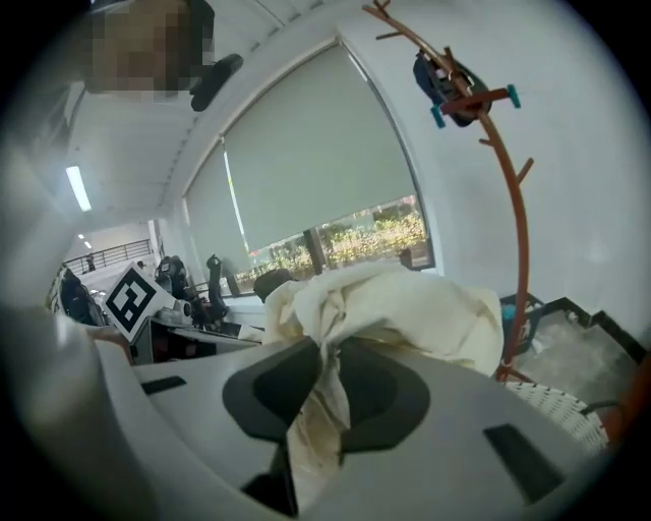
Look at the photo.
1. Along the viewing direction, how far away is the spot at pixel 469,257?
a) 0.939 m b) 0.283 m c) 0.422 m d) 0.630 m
d
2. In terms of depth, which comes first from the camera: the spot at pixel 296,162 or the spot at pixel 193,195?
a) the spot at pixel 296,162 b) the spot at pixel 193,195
a
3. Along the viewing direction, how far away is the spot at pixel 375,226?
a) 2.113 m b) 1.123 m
b
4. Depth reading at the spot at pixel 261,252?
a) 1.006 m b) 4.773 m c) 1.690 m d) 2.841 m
c
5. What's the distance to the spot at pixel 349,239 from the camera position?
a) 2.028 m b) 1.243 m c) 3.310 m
b
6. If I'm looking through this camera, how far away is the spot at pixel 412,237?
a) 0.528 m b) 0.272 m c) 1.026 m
c
